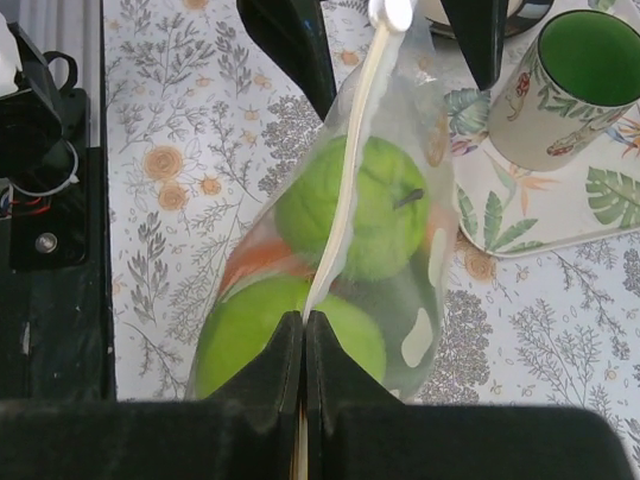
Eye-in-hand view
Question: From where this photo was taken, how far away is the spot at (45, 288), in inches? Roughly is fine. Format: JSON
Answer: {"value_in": 16}

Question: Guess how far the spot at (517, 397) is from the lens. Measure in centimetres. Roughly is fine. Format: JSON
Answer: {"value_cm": 41}

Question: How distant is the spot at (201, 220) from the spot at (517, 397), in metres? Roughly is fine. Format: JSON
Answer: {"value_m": 0.33}

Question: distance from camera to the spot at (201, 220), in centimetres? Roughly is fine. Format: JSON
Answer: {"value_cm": 45}

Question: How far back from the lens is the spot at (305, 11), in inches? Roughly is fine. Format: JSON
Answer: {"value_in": 8}

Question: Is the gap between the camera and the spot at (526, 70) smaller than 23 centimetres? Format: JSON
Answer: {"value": false}

